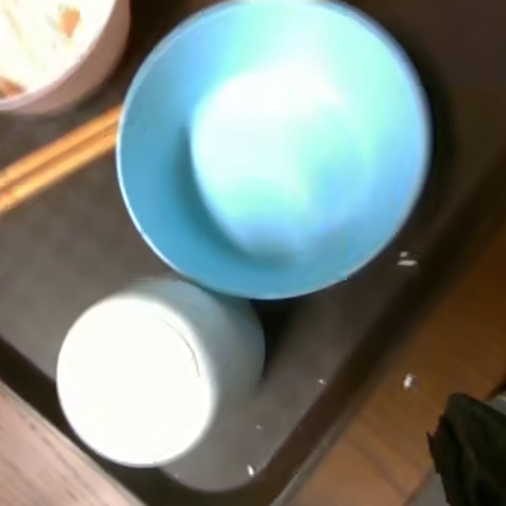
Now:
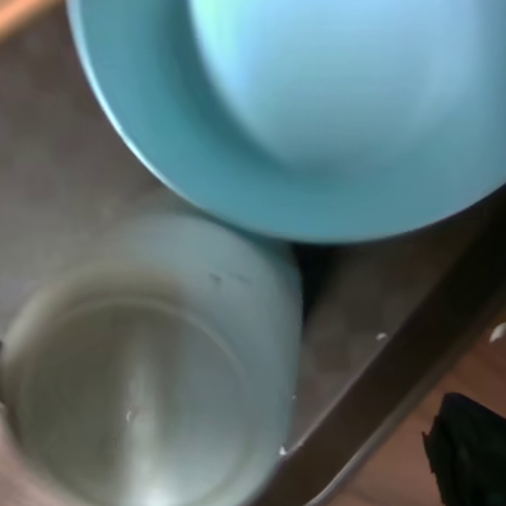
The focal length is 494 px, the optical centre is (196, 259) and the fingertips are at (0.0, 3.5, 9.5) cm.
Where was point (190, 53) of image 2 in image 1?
[190, 184]
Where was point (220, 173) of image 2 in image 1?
[198, 256]
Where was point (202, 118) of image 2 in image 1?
[193, 224]
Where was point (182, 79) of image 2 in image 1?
[182, 200]
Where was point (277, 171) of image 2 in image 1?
[242, 259]
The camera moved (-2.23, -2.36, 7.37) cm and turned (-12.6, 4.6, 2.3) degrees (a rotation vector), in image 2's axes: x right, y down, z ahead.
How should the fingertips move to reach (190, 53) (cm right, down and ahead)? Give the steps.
In image 1: (190, 184)
Lens distortion: small
Without the rotation = (190, 184) rotated by (12.6, -4.6, -2.3) degrees = (143, 68)
Disparity in x = 143 − 190 = -47 px
Pixels from centre = 143 − 196 = -53 px
Depth = (focal length × move right − pixels from centre × move ahead) / disparity = (494 × (-2.23) − (-53) × 7.37) / (-47) = (-1101.62 − (-390.61)) / (-47) = -711.01 / (-47) = 15.1 cm
Right of the camera = (x − centre x) × depth / focal length = (190 − 196) × 15.1 / 494 = -0.2 cm
Down from the camera = (y − centre y) × depth / focal length = (53 − 259) × 15.1 / 494 = -6.3 cm
Offset = (right, down, depth) − fingertips = (-0.2, -6.3, 15.1) − (0.0, 3.5, 9.5) = (-0.2, -9.8, 5.6) cm
Between the fingers? no
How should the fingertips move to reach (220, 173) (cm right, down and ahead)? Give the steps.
In image 1: (198, 256)
Lens distortion: small
Without the rotation = (198, 256) rotated by (12.6, -4.6, -2.3) degrees = (155, 146)
Disparity in x = 155 − 220 = -65 px
Pixels from centre = 155 − 196 = -41 px
Depth = (focal length × move right − pixels from centre × move ahead) / disparity = (494 × (-2.23) − (-41) × 7.37) / (-65) = (-1101.62 − (-302.17)) / (-65) = -799.45 / (-65) = 12.3 cm
Right of the camera = (x − centre x) × depth / focal length = (220 − 196) × 12.3 / 494 = 0.6 cm
Down from the camera = (y − centre y) × depth / focal length = (173 − 259) × 12.3 / 494 = -2.1 cm
Offset = (right, down, depth) − fingertips = (0.6, -2.1, 12.3) − (0.0, 3.5, 9.5) = (0.6, -5.6, 2.8) cm
Between the fingers? no
